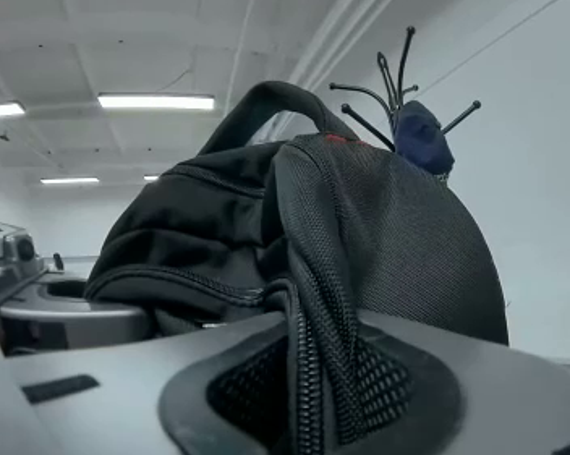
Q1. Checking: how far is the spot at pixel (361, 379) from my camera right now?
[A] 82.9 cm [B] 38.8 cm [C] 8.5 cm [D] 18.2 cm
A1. C

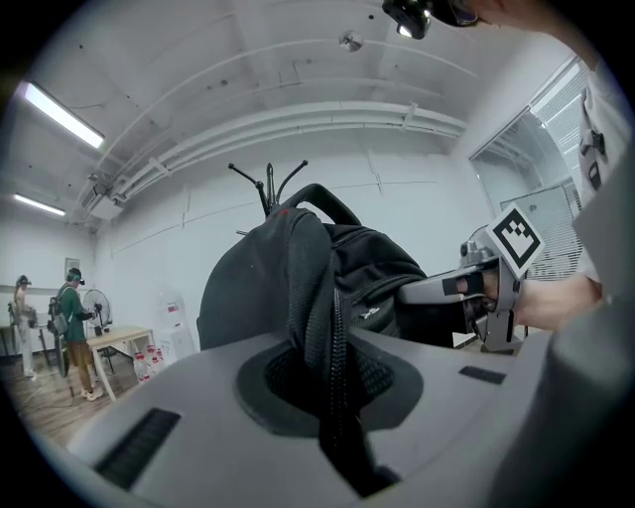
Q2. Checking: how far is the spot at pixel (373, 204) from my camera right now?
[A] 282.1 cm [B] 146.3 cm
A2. B

